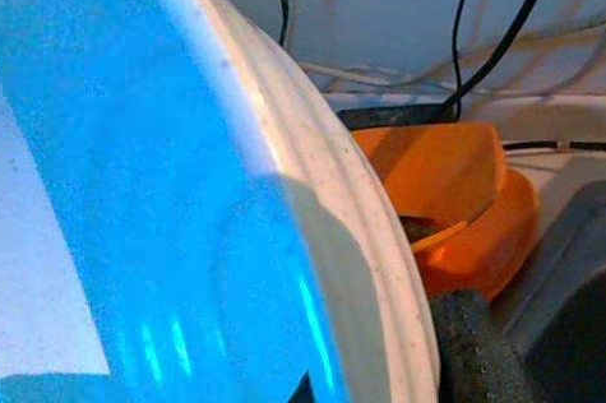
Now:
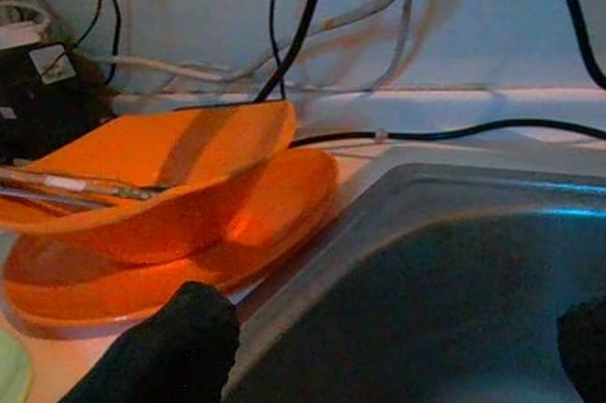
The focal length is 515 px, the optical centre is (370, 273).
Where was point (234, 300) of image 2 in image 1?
hidden
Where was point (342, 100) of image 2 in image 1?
[517, 104]
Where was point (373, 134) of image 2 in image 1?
[554, 144]
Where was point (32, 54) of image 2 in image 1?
hidden
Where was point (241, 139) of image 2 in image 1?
[434, 161]
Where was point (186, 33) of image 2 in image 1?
[350, 36]
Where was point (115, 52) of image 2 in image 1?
hidden
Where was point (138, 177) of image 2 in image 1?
hidden
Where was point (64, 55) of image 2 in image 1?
hidden
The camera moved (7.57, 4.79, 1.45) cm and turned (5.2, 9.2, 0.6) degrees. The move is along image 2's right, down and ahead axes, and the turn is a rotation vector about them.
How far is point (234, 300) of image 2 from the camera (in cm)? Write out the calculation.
In image 1: hidden, so can't triangulate
Depth ≈ 28.6 cm
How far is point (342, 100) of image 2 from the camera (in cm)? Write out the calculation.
In image 1: (517, 104)
Lens distortion: small
With the camera's turn undone = (517, 104) rotated by (-5.2, -9.2, -0.6) degrees = (427, 158)
Shift in x = 427 - 342 = 85 px
Pixels from centre = 427 - 370 = 57 px
Depth = (focal length · move right - pixels from centre · move ahead) / shift = (515 · 7.57 - 57 · 1.45) / 85 = (3898.55 - 82.65) / 85 = 3815.9 / 85 = 44.9 cm
